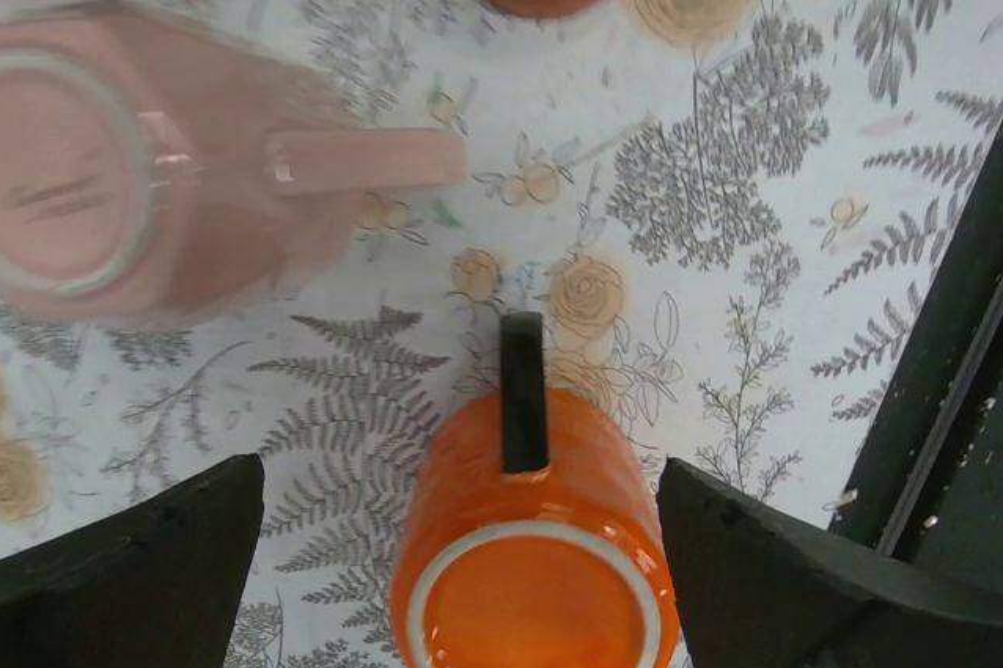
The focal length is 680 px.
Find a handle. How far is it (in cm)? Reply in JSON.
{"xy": [390, 157], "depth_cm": 17.2}
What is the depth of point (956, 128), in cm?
21.7
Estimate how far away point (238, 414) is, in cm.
26.8
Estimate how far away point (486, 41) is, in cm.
22.1
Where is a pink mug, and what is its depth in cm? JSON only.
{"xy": [154, 161], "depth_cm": 13.3}
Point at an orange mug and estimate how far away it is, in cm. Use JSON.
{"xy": [533, 596], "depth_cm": 18.0}
